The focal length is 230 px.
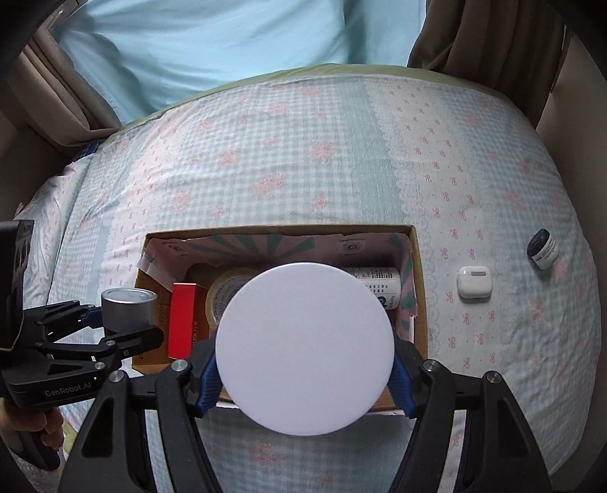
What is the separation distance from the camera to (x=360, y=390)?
71 mm

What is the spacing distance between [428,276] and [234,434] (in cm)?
34.6

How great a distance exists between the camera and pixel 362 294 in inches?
3.32

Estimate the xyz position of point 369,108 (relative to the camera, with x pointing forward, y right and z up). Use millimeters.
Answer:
(381, 131, 302)

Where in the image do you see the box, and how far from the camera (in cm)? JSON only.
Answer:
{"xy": [417, 288], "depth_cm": 18.9}

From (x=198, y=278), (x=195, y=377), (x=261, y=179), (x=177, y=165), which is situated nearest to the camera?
(x=195, y=377)

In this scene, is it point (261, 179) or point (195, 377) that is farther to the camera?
point (261, 179)

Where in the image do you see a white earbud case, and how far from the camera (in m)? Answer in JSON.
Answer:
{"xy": [474, 283], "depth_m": 0.248}

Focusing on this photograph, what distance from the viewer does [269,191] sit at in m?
0.352

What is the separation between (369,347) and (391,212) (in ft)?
0.893

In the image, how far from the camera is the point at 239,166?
1.245 feet

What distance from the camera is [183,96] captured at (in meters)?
0.726

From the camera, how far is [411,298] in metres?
0.202

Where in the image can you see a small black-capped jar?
(543, 250)

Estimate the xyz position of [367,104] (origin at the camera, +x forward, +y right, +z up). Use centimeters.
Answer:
(38.5, 12.9, 31.5)

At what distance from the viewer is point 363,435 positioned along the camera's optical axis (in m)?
0.227

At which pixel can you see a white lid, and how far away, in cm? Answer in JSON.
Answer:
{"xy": [304, 349], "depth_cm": 7.6}

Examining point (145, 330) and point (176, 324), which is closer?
point (145, 330)

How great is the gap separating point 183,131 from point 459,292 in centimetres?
65.7

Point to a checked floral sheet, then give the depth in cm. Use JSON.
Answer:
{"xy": [304, 152], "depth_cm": 36.6}

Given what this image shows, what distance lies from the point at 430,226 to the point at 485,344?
0.191 m

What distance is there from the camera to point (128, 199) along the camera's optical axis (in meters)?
0.423
